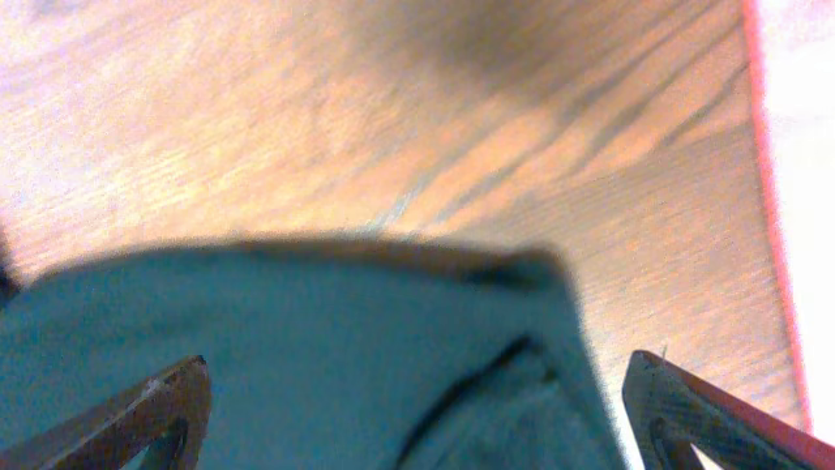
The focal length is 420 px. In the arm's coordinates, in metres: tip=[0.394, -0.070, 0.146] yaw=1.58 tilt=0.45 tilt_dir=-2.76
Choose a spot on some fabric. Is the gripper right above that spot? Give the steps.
Fabric: pixel (352, 350)
Going straight down, the gripper lands at: (460, 290)
Error right in the picture ≈ -0.066 m
Error up in the picture ≈ -0.039 m
Picture right, in the arm's axes = (cos(yaw), sin(yaw)) = (cos(1.58), sin(1.58)) = (-0.009, 1.000)
Picture up, in the arm's axes = (-sin(yaw), cos(yaw)) = (-1.000, -0.009)
Move = error right × picture right + error up × picture up = -0.066 × (-0.009, 1.000) + (-0.039) × (-1.000, -0.009) = (0.040, -0.066) m
Goal = tip + move = (0.394, -0.070) + (0.040, -0.066) = (0.434, -0.136) m
Distance to move = √(0.040² + (-0.066)²) = 0.077 m
Lined up (within 0.02 m)? 0.077 ≥ 0.02, so no
